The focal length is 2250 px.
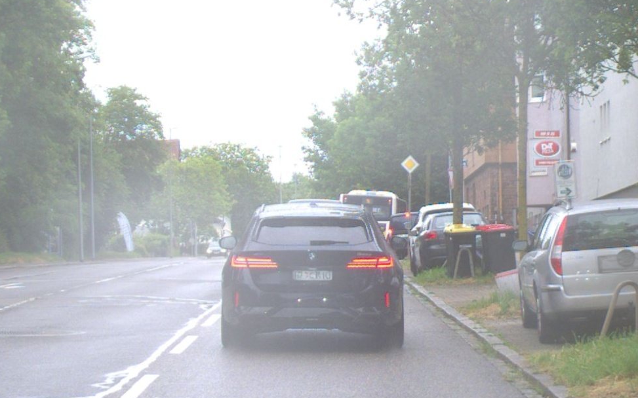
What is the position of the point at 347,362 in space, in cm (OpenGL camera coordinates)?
(28, -159, -2189)

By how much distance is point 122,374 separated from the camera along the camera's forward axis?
1908 cm

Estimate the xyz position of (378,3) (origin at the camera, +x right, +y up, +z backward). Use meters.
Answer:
(1.23, 4.04, -46.69)

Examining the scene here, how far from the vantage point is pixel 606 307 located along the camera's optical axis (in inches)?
900

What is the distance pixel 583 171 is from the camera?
72348 millimetres

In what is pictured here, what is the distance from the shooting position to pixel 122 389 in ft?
59.1

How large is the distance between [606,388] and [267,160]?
6056mm

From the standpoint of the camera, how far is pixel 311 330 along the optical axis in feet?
72.5

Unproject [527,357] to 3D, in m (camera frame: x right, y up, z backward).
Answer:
(2.00, -1.52, -21.50)

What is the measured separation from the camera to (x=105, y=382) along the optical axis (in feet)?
60.9

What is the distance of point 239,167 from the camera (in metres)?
22.2

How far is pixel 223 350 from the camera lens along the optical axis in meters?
22.2

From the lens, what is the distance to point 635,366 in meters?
17.3
